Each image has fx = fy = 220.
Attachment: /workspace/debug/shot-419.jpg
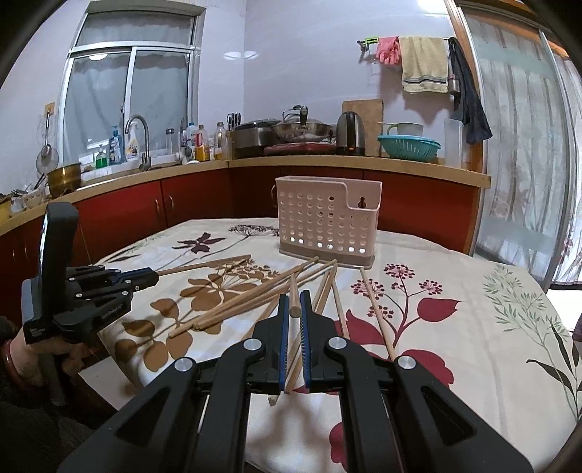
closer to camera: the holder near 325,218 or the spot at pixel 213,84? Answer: the holder near 325,218
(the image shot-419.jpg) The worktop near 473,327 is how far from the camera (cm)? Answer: 20.8 centimetres
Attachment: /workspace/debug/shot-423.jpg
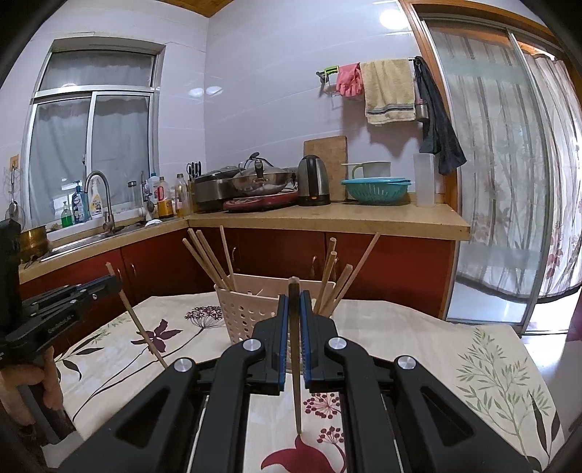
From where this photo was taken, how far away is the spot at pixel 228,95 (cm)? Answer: 140.0 centimetres
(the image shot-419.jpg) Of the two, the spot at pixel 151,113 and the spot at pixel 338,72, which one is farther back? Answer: the spot at pixel 151,113
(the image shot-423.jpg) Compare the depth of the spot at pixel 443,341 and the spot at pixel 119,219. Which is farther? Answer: the spot at pixel 119,219
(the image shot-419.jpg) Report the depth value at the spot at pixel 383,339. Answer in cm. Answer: 22.4 centimetres
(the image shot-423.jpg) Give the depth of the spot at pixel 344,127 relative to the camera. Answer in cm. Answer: 105.6 centimetres
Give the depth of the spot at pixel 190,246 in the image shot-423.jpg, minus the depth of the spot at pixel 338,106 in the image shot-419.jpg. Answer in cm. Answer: -86.1 centimetres
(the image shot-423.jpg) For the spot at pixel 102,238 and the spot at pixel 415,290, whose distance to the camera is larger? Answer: the spot at pixel 102,238
